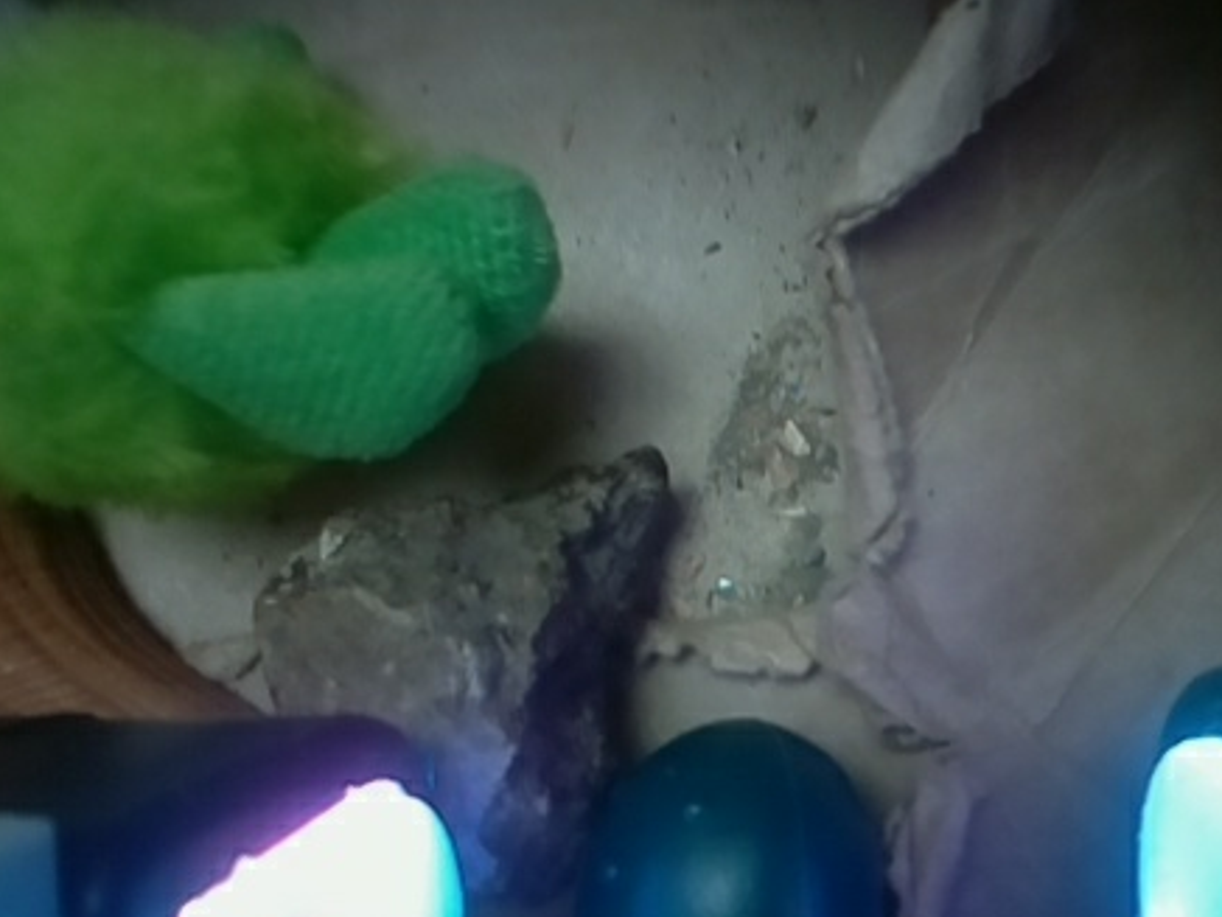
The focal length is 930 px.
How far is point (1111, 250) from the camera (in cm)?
8.5
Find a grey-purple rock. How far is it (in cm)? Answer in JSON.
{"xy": [469, 635], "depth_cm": 6.6}
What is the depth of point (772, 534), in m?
0.09
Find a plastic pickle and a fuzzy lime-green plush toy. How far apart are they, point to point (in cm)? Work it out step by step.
Plastic pickle: pixel (721, 912), depth ≈ 6.4 cm
Fuzzy lime-green plush toy: pixel (166, 309), depth ≈ 5.9 cm
Offset in the image plane ≈ 5.6 cm
Depth offset = 6.4 − 5.9 = 0.5 cm
Straight-line distance = √(offset in the image plane² + depth offset²) = √(5.6² + 0.5²) = 5.6 cm
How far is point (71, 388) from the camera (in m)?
0.06
